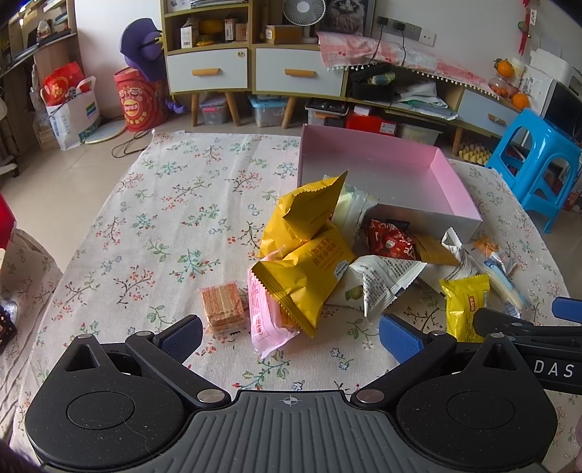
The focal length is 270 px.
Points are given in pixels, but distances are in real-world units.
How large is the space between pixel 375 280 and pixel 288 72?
40.37 inches

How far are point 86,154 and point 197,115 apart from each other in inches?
25.72

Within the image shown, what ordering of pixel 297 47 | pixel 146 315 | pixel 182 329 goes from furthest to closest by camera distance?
pixel 297 47 → pixel 146 315 → pixel 182 329

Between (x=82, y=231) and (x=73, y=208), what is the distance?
184 millimetres

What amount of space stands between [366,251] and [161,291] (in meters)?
0.230

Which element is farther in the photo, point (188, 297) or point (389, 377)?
point (188, 297)

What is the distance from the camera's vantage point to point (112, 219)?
0.326 metres

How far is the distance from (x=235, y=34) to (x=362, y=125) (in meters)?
0.716

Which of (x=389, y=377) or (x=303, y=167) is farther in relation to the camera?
(x=303, y=167)

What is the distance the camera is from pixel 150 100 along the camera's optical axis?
107.2 cm

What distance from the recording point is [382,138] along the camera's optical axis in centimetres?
41.9

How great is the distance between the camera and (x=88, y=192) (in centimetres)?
88.8

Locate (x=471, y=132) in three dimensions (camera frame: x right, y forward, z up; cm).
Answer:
(96.4, 111.8, 63.3)

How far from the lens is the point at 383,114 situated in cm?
105.8

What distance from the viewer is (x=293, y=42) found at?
2.807 ft

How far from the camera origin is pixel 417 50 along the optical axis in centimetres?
86.1

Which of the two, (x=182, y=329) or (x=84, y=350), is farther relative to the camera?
(x=182, y=329)

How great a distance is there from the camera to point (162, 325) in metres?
0.238

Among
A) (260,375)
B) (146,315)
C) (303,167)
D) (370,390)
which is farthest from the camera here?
(303,167)

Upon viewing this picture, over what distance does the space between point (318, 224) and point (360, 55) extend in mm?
990

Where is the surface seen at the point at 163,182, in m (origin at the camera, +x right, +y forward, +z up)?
(-0.201, 0.383, 0.108)

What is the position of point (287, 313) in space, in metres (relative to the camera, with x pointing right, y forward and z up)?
(-0.003, 0.214, -0.050)

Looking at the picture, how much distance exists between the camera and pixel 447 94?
38.25 inches
